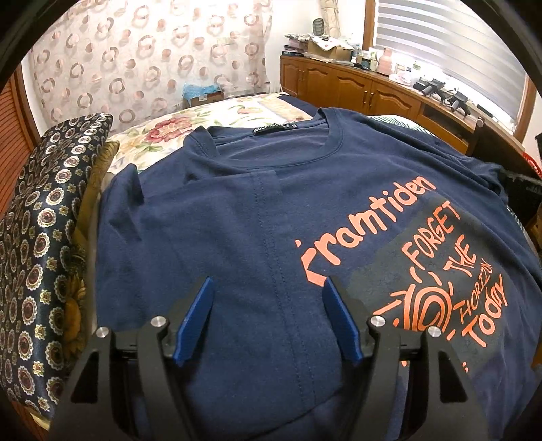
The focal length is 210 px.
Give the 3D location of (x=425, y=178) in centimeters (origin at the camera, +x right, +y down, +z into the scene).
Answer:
(18.1, -5.4, 18.6)

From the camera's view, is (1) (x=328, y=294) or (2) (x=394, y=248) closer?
(1) (x=328, y=294)

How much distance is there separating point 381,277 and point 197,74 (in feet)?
6.60

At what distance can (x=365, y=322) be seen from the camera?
7.3 cm

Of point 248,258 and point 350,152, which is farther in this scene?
point 350,152

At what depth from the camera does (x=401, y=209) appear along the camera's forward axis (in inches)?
6.27

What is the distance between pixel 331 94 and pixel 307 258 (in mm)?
1725

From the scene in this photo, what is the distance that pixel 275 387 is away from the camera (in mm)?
75

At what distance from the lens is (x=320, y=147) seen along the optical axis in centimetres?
21.6

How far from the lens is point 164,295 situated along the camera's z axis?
0.353 ft

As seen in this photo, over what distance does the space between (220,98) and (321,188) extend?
173.3 cm

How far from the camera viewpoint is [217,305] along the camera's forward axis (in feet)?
0.35

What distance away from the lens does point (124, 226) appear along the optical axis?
0.12 meters

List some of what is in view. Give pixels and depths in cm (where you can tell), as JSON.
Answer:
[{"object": "navy T-shirt", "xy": [305, 189], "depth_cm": 16.9}, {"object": "floral bedspread", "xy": [162, 132], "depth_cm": 88.4}, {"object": "dark patterned cushion", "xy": [40, 221]}]

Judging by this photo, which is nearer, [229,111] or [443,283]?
[443,283]

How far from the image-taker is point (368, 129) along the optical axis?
9.71 inches

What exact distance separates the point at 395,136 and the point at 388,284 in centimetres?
23.6

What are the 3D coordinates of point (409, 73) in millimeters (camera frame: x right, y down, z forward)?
(990, -1069, 912)
